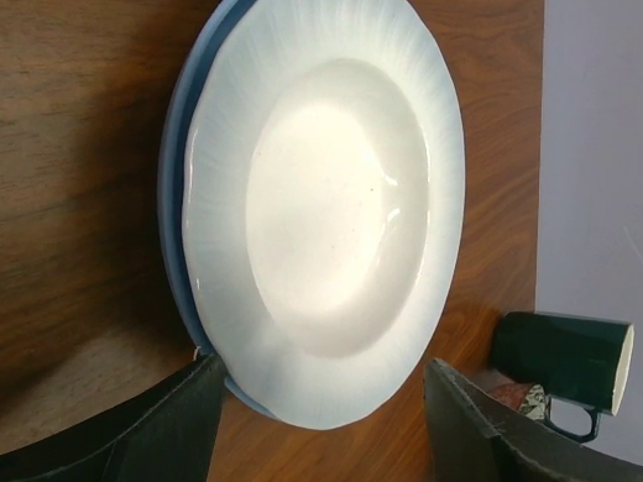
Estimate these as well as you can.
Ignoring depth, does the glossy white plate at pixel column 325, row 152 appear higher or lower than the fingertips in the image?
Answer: Higher.
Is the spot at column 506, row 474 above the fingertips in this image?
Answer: No.
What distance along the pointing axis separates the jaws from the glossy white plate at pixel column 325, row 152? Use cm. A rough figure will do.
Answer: Around 11 cm.
